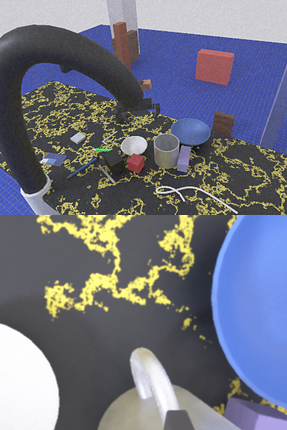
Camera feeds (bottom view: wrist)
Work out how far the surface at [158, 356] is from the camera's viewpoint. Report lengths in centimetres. 24.9 centimetres
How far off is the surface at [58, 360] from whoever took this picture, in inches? 9.0 inches
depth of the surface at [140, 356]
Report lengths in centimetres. 18.8 centimetres
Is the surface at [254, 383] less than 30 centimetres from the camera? yes
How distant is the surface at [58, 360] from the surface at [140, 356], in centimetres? 7.1 centimetres
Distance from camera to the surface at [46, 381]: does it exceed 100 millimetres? yes
